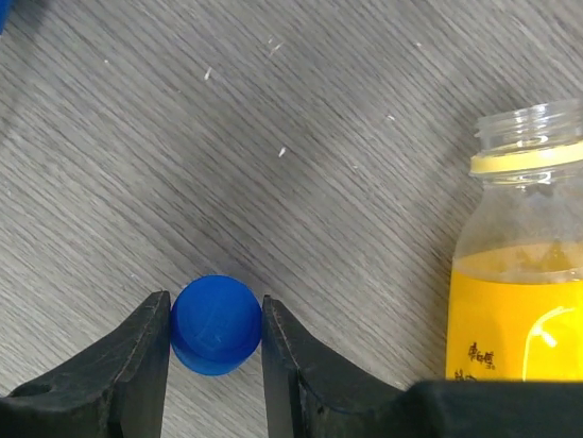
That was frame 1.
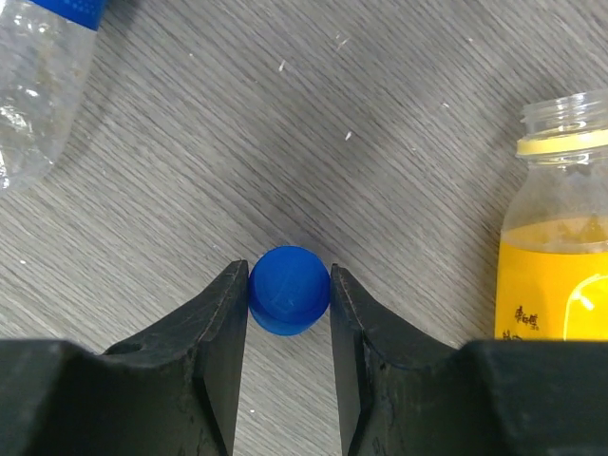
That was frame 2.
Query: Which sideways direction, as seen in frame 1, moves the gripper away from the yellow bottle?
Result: left
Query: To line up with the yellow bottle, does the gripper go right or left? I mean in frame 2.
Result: right
